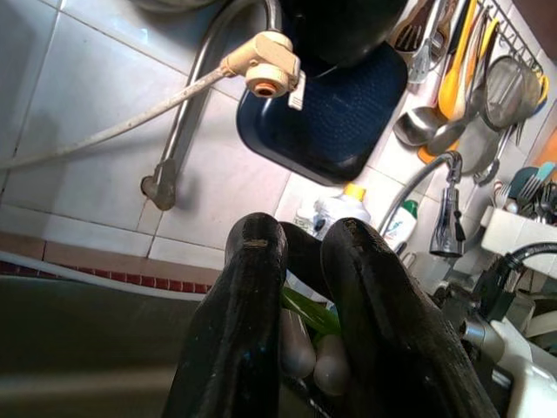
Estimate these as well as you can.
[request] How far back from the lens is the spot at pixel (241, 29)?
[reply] Approx. 0.473 m
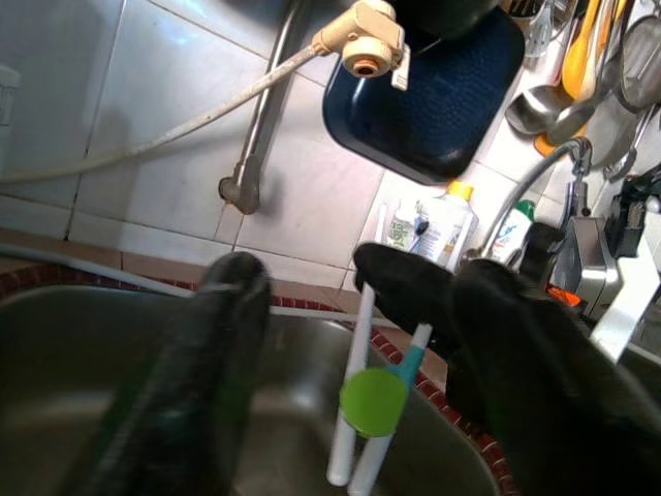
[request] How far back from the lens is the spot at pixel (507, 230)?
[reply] Approx. 0.729 m
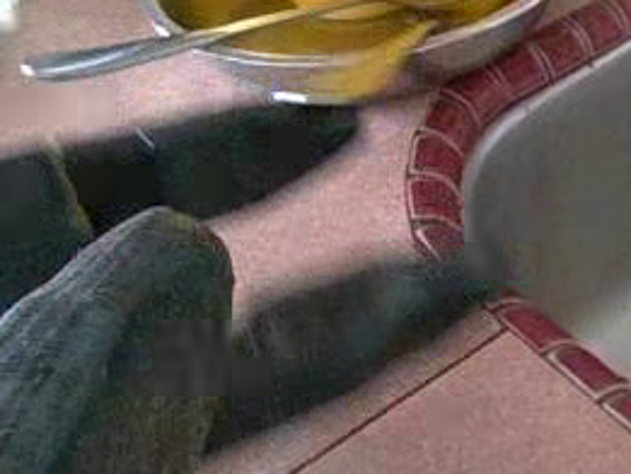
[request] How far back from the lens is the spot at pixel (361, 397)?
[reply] Approx. 0.231 m
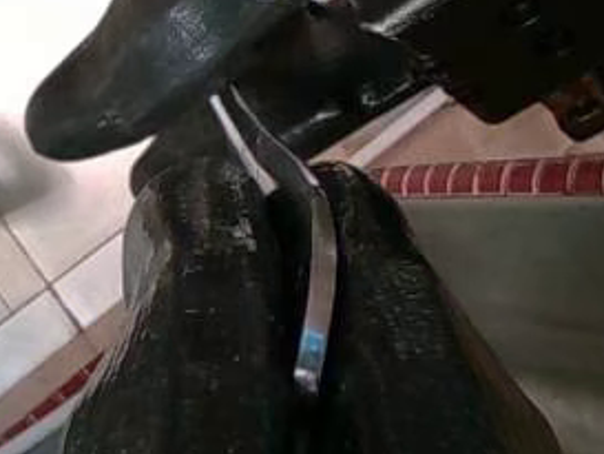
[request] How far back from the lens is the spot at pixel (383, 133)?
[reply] Approx. 0.543 m
